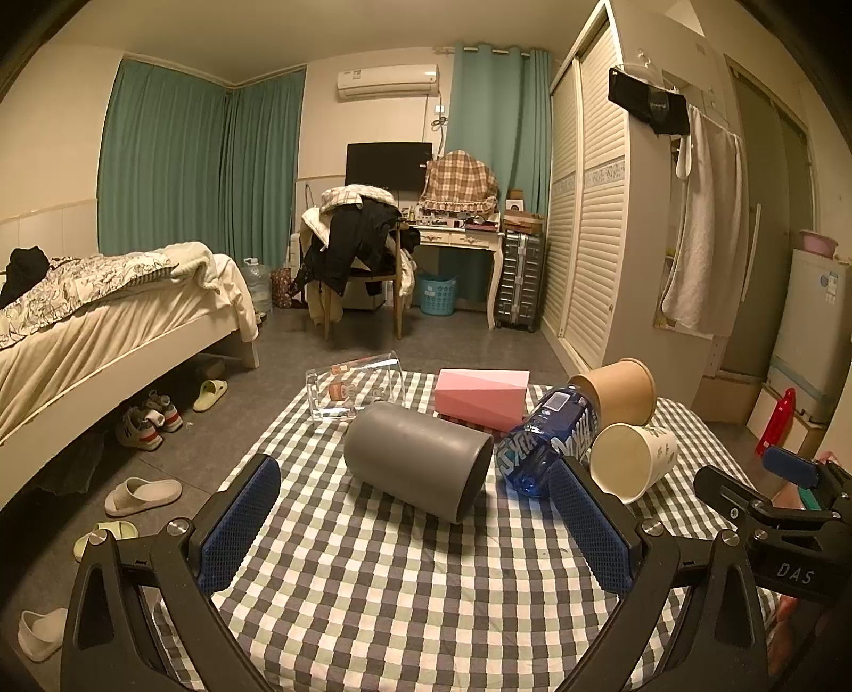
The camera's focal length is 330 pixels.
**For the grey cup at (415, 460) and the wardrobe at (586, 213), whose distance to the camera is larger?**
wardrobe

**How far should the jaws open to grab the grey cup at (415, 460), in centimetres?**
6.6

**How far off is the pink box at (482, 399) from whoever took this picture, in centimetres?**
32.7

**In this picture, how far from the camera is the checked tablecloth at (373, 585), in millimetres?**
171

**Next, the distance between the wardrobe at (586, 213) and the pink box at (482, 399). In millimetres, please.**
1778

